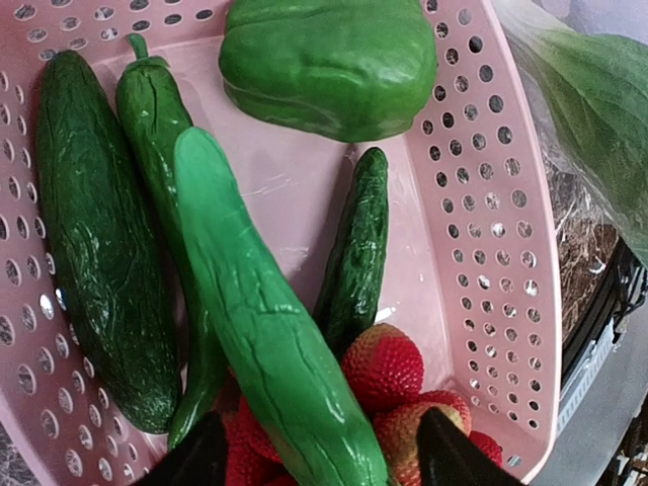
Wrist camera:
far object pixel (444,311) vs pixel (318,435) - Pixel (444,311).
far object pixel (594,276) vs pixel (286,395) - Pixel (594,276).
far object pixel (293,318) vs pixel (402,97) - Pixel (402,97).
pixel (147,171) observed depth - 12 centimetres.
